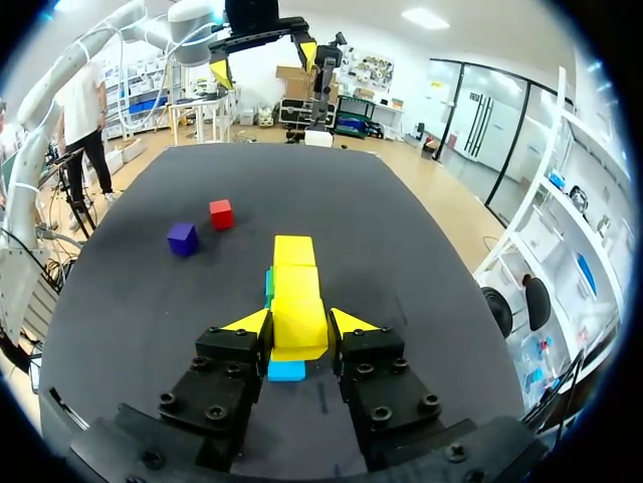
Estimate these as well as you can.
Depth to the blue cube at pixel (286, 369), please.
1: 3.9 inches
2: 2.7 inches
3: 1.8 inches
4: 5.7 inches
4

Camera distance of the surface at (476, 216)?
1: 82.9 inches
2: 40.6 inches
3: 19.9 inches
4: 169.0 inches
1

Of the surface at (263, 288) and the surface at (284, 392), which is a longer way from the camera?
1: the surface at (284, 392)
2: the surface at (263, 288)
2

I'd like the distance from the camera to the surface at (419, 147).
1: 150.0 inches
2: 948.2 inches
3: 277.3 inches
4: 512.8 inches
1

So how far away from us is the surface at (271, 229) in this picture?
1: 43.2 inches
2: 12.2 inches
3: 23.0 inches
2

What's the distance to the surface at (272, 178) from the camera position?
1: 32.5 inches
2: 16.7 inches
2

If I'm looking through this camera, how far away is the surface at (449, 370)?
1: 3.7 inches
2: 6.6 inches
2

